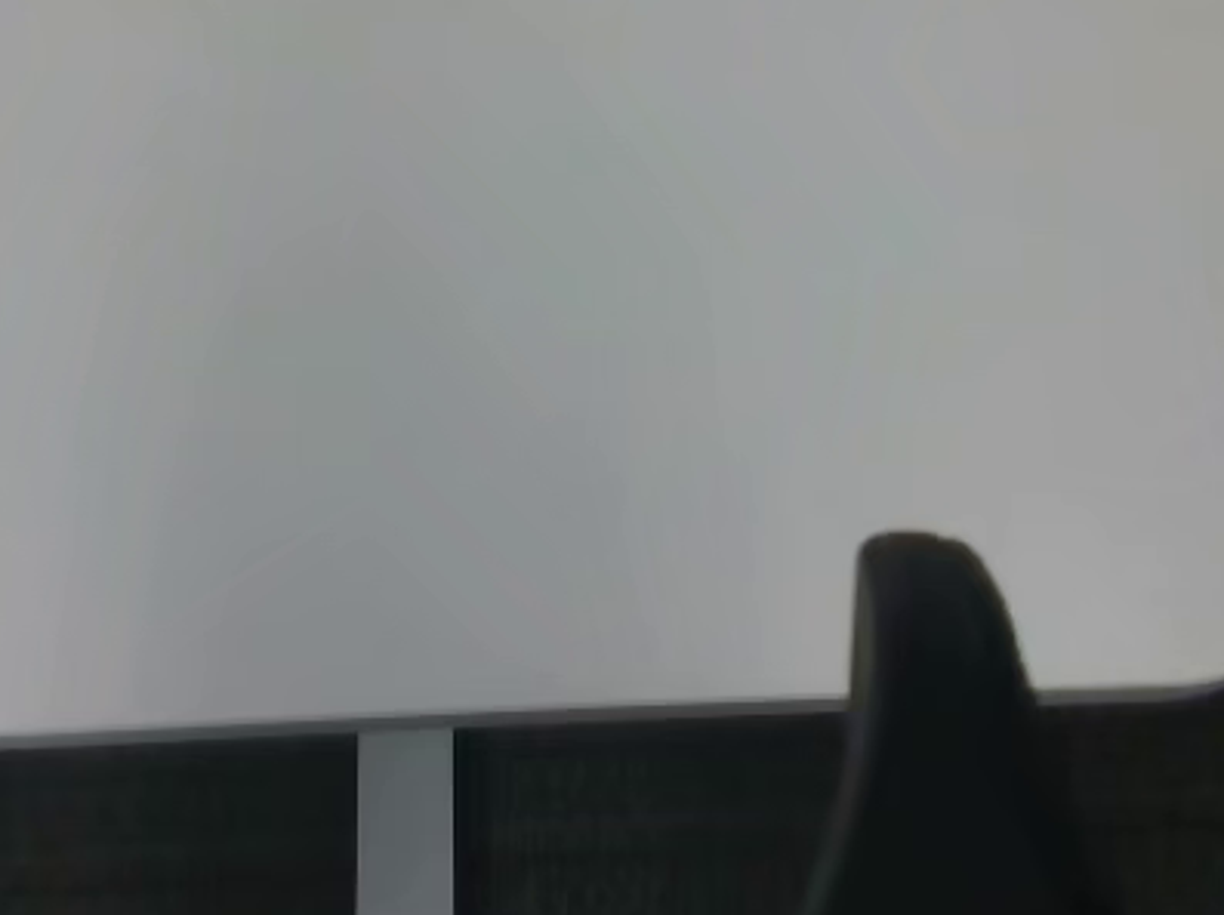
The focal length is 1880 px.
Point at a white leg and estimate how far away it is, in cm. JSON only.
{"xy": [405, 827], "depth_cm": 129.3}
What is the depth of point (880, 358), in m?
0.506
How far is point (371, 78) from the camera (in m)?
0.549
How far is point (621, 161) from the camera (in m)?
0.534
